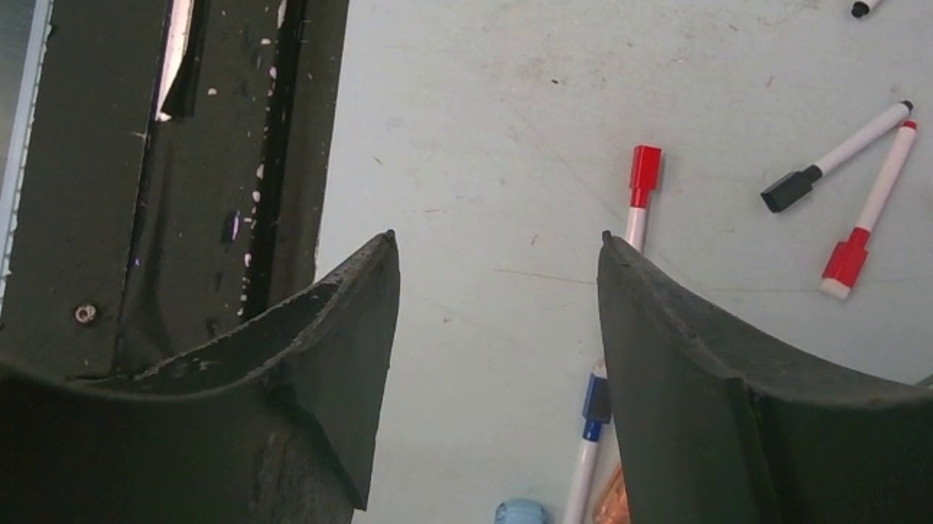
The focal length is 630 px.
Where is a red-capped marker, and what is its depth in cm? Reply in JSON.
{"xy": [844, 264], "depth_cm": 34.0}
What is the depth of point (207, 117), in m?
0.328
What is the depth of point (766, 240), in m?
0.349
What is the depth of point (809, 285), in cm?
34.8
